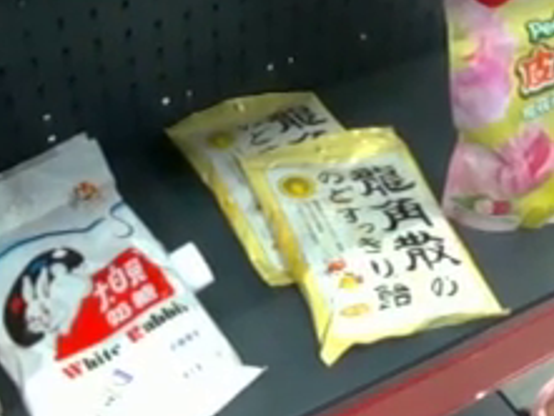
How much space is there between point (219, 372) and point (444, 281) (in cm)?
16.6

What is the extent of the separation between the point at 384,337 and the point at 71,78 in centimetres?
29.2

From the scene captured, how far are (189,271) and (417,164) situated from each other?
0.23 meters

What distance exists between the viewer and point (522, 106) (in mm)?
556

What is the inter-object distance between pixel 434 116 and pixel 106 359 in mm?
369

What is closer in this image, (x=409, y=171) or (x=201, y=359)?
(x=201, y=359)

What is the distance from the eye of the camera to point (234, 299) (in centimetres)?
55.4

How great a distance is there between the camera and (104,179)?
1.866 ft

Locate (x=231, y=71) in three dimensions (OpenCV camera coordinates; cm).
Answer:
(-3.7, -11.0, 67.5)

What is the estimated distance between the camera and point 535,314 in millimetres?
568

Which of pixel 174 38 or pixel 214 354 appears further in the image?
pixel 174 38

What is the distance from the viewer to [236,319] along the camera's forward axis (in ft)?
1.78

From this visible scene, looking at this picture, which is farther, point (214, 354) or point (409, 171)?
point (409, 171)

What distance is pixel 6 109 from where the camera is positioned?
58.7 centimetres

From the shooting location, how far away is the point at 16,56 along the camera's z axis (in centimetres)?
56.8

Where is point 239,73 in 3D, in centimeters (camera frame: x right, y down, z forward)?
(-3.1, -10.9, 68.0)

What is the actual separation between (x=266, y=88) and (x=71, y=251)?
0.846ft

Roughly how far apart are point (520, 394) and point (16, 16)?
738mm

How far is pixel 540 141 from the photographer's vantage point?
573 mm

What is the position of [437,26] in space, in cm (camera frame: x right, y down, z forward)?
(14.7, -16.5, 76.7)

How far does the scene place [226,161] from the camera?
629mm
